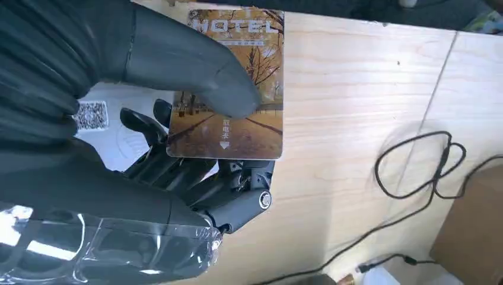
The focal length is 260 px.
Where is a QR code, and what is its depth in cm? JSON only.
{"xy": [92, 116], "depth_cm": 23.4}
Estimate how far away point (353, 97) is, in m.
0.297
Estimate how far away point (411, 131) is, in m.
0.367
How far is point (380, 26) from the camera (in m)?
0.265
